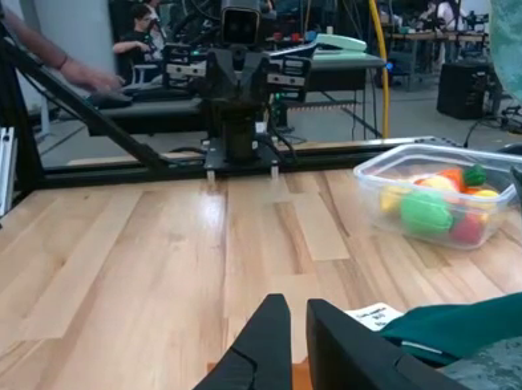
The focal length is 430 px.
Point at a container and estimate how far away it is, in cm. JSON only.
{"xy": [416, 200], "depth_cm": 46.5}
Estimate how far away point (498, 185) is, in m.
0.554
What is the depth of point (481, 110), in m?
4.609
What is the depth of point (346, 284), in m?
0.418
